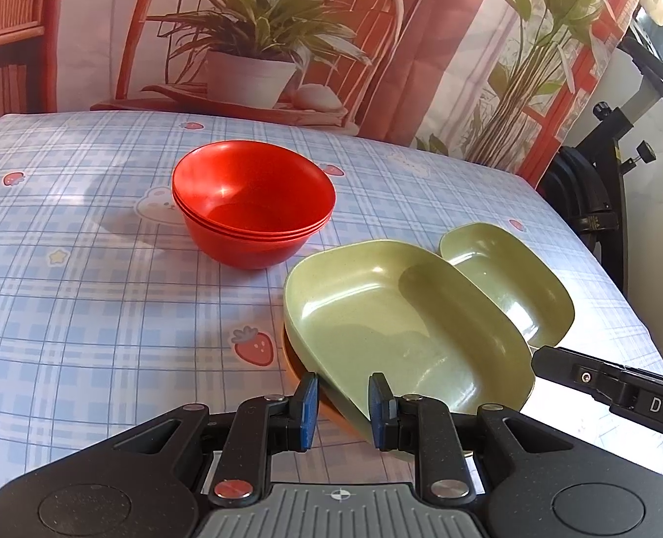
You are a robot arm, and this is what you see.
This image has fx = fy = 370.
What's the z-distance of the point at column 97, row 127 from the camera? Give it in centimeters.
Answer:
Estimated at 36.0 cm.
Distance of the point at column 375, row 300 from camera < 35 cm?
Answer:
Yes
How far does the camera sit from the point at column 582, row 62? Give it in centimeters.
Answer:
57.0 cm from the camera.
Give me the depth of the point at column 210, row 242. Give it in centimeters.
Answer:
Depth: 22.6 cm.
Checking: how far is the point at column 77, row 291 from my camera right now? Give it in centimeters.
Answer:
I'd say 20.9 cm.
The point at column 435, row 439 and the point at column 388, row 168: which is further from the camera?
Answer:
Farther: the point at column 388, row 168
